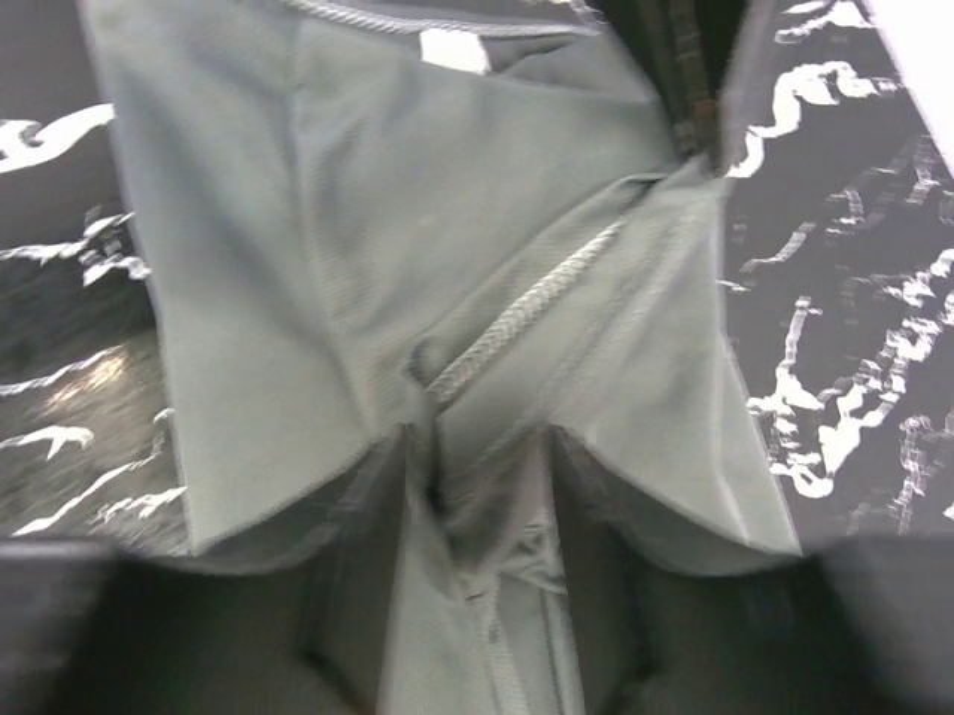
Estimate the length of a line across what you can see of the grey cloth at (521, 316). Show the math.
Real size ≈ 20.3 cm
Endpoints: (171, 390), (716, 276)
Size in pixels = √((716 − 171)² + (390 − 276)²) = 557 px
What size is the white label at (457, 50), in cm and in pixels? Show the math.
Real size ≈ 2.6 cm
Endpoints: (420, 44), (487, 55)
Size in pixels = √((487 − 420)² + (55 − 44)²) = 68 px
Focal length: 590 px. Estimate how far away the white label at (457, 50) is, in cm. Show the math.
Distance from the camera = focal length × real size ÷ size in pixels = 590 × 2.6 ÷ 68 = 22.6 cm
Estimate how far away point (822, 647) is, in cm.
3.4
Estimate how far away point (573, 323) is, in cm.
19.8
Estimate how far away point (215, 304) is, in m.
0.175
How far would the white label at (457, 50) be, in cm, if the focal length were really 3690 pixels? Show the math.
Distance from the camera = focal length × real size ÷ size in pixels = 3690 × 2.6 ÷ 68 = 141.1 cm
